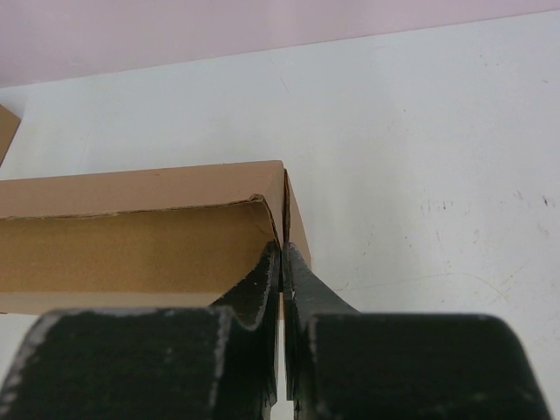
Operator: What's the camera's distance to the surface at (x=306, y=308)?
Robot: The surface at (x=306, y=308) appears at a camera distance of 7.9 cm.
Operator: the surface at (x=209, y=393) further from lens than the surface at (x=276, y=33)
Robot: no
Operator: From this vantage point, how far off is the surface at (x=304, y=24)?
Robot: Relative to the camera, the surface at (x=304, y=24) sits at a depth of 40.3 cm.
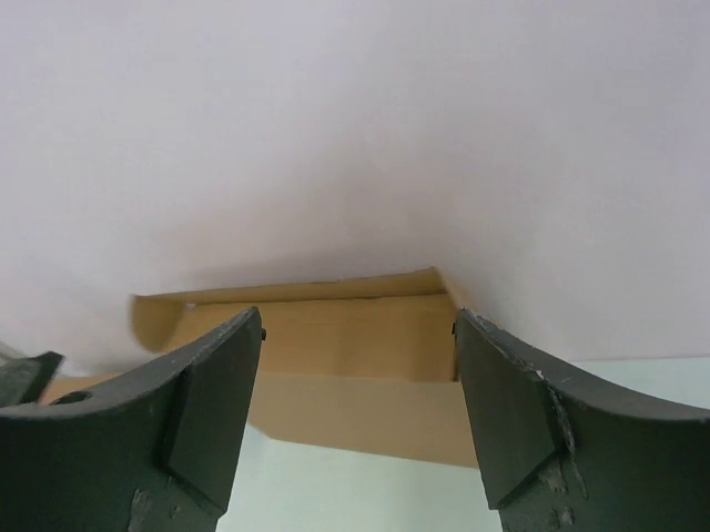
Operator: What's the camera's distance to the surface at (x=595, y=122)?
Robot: The surface at (x=595, y=122) appears at a camera distance of 21.3 cm.
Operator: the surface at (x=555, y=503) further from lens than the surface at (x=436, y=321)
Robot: no
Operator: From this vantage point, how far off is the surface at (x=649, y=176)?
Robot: Relative to the camera, the surface at (x=649, y=176) sits at a depth of 23.4 cm.
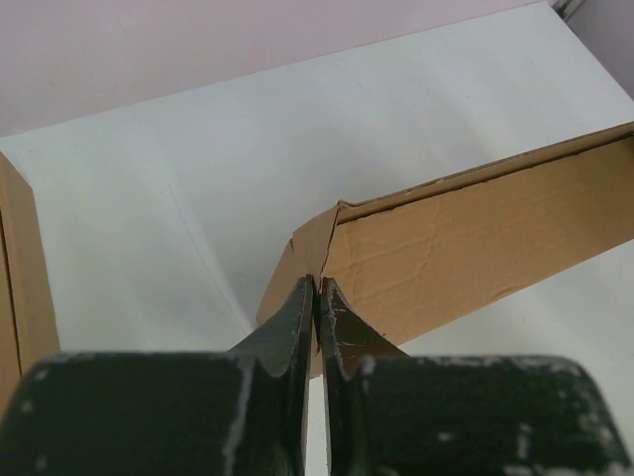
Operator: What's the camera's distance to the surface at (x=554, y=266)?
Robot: The surface at (x=554, y=266) appears at a camera distance of 21.0 cm.
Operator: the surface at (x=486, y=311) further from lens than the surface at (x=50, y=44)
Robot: yes
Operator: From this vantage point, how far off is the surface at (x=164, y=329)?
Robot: Relative to the camera, the surface at (x=164, y=329) sits at a depth of 31.6 cm.
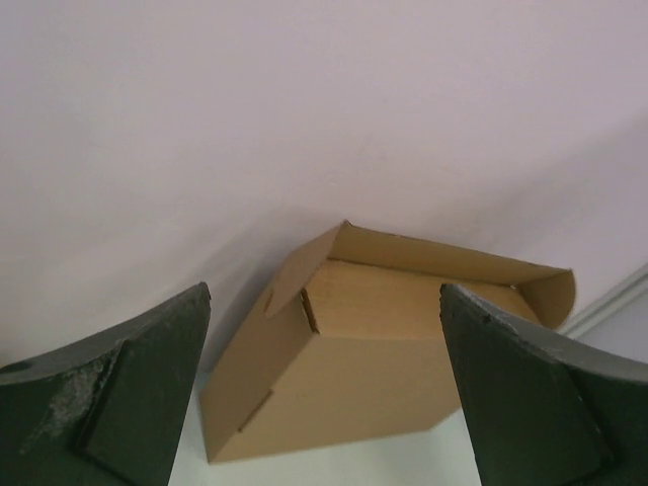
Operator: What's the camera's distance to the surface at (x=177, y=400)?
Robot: The surface at (x=177, y=400) appears at a camera distance of 11.8 cm.
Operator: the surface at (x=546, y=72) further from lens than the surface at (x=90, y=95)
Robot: yes
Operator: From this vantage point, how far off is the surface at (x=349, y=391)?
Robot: Relative to the camera, the surface at (x=349, y=391) sits at a depth of 28.9 cm.
